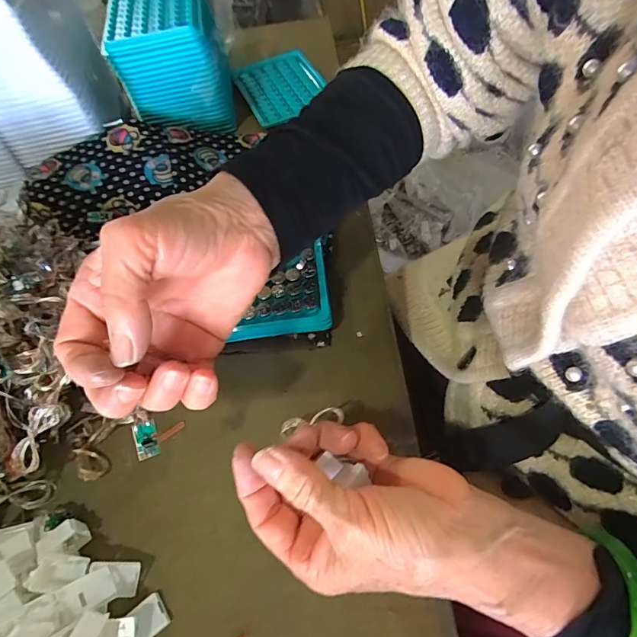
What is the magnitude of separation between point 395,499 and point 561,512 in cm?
16.4

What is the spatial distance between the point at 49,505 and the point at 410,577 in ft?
0.795

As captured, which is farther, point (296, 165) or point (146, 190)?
point (146, 190)

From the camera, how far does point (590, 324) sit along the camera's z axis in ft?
0.601

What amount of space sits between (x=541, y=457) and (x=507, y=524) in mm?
102

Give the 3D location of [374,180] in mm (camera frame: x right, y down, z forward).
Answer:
(40, -97, 304)

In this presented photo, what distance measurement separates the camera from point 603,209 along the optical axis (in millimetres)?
142

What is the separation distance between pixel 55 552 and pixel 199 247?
0.205 meters

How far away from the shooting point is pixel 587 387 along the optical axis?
22.3 cm

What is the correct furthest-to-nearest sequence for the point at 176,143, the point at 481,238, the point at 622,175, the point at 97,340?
1. the point at 176,143
2. the point at 481,238
3. the point at 97,340
4. the point at 622,175

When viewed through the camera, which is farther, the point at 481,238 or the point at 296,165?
the point at 481,238

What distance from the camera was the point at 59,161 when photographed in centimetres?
43.8

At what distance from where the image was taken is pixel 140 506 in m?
0.289

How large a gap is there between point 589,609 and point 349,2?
1.820m

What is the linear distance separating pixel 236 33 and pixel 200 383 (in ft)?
1.853

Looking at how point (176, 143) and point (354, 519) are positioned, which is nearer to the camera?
point (354, 519)

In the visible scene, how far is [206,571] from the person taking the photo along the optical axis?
262mm

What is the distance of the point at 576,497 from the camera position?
0.278m

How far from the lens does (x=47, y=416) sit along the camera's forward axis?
0.287 metres

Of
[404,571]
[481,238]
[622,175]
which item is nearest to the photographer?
[622,175]

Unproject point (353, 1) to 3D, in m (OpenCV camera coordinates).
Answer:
(0.123, -1.103, 1.530)

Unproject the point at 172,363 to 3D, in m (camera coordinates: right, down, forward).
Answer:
(-0.072, 0.023, 0.216)

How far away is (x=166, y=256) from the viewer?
201 mm
